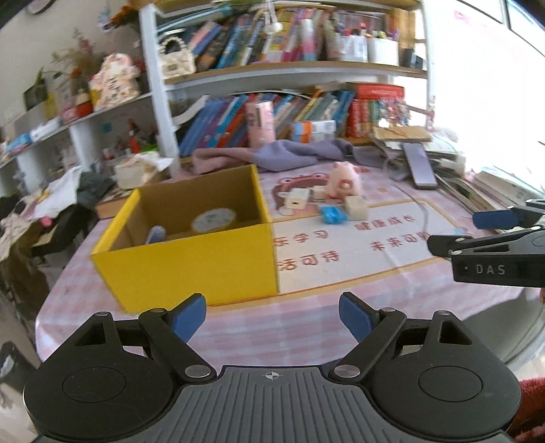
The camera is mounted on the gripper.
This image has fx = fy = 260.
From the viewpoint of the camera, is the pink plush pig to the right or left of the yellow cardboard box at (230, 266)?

right

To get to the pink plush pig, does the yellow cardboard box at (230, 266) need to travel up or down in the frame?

up

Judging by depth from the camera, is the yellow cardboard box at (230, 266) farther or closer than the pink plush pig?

closer

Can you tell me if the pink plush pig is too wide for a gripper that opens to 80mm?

No

